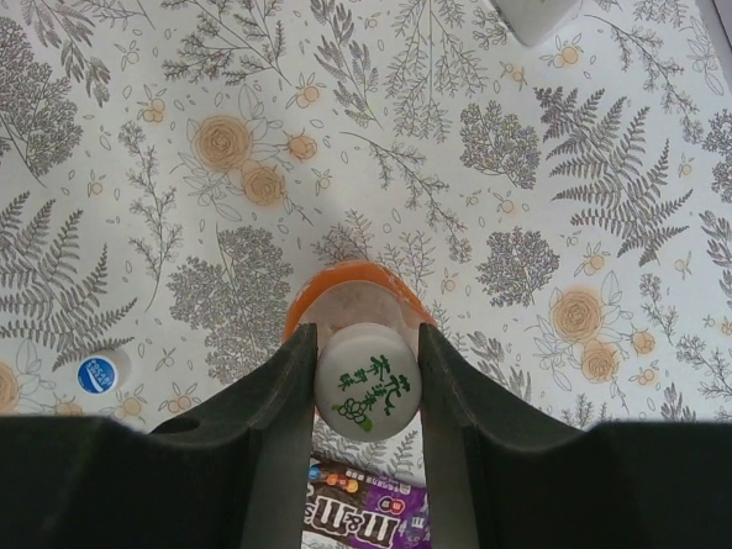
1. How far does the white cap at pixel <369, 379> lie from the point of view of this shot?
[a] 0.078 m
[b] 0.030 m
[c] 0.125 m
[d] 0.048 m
[c] 0.125 m
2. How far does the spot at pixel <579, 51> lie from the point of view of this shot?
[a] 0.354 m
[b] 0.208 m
[a] 0.354 m
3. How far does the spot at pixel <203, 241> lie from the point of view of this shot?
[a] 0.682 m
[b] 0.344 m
[b] 0.344 m
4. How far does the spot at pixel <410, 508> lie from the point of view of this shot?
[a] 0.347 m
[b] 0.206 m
[a] 0.347 m
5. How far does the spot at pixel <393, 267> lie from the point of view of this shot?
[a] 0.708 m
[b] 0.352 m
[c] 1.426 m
[b] 0.352 m
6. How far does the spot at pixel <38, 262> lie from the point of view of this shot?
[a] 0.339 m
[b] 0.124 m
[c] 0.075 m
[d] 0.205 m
[a] 0.339 m
